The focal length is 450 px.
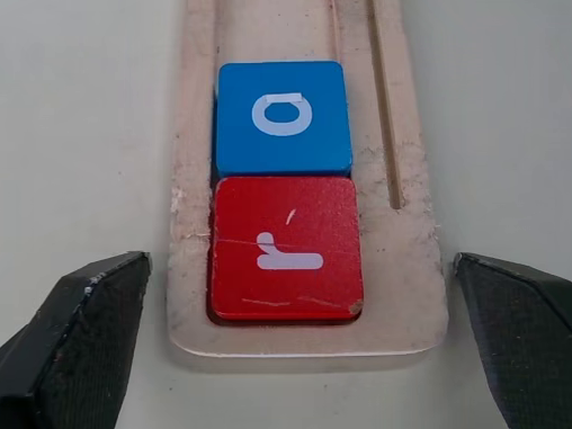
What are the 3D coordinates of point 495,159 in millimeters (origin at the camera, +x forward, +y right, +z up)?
(117, 54, 14)

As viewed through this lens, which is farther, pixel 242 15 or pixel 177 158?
pixel 242 15

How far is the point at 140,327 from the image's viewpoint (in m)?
0.097

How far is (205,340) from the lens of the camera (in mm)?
90

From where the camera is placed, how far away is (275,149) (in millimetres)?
103

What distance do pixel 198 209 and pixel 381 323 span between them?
4.7cm

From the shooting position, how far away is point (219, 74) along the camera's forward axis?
0.110 m

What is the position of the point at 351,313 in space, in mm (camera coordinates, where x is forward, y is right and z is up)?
(89, 13, -20)

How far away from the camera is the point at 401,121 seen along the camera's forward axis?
11.3 cm

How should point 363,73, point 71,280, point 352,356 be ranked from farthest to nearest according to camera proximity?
point 363,73, point 352,356, point 71,280

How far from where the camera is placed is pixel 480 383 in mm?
96

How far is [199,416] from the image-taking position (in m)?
0.090

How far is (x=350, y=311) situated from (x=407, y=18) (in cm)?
8.9

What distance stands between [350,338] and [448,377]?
24 mm

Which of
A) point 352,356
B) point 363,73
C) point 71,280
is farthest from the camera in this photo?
point 363,73

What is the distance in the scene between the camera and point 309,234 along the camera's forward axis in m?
0.095

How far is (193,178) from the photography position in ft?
0.339

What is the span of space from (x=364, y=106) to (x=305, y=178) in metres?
0.028

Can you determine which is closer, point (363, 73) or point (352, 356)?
point (352, 356)

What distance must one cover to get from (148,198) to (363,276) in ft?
0.180

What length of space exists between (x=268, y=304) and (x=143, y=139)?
2.24 inches

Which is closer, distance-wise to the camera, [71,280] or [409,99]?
[71,280]

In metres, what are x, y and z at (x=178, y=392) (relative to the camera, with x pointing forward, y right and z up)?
(0.092, -0.023, -0.038)
